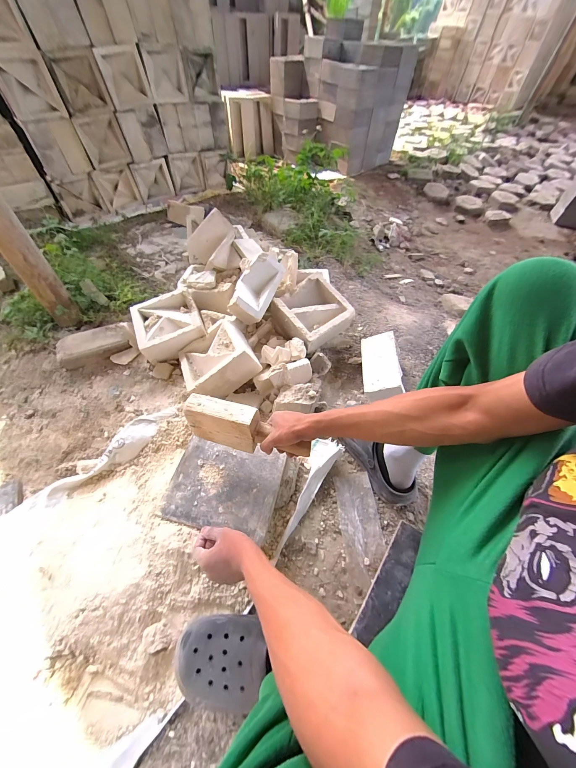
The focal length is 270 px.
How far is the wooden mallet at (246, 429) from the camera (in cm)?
53.9
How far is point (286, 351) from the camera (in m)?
0.806
